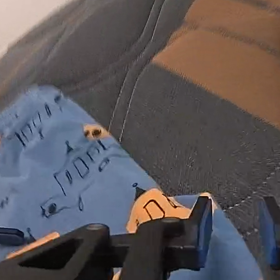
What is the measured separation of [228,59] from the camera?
1.072ft

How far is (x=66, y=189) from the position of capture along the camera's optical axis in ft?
0.90

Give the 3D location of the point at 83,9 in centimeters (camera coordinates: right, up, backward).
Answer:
(-12.2, 25.1, -63.1)

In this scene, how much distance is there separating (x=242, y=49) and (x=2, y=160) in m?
0.27

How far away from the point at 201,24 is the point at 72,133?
21.4cm

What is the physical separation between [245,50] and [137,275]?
300 mm

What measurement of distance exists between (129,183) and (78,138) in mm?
75

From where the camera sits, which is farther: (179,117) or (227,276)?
(179,117)

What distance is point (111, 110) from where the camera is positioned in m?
0.36

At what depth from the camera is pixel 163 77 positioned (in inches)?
14.11

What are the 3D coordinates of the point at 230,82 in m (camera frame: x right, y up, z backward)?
(0.083, 0.054, -0.304)

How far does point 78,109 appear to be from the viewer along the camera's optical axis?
0.32 metres

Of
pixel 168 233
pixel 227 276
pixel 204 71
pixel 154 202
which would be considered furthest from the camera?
pixel 204 71

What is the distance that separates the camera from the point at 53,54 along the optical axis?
550 millimetres

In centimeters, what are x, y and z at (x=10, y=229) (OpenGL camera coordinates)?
(-10.6, -7.0, -25.2)

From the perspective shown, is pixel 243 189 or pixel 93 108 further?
pixel 93 108

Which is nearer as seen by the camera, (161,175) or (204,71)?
(161,175)

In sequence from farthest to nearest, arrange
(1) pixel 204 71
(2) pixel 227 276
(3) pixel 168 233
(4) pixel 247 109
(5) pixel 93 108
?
(5) pixel 93 108 → (1) pixel 204 71 → (4) pixel 247 109 → (2) pixel 227 276 → (3) pixel 168 233

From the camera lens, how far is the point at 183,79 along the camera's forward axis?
0.34 m

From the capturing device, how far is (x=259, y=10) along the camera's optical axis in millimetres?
361

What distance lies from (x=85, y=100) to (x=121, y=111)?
2.76 inches

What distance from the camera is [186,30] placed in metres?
0.40

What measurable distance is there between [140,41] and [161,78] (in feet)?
0.34
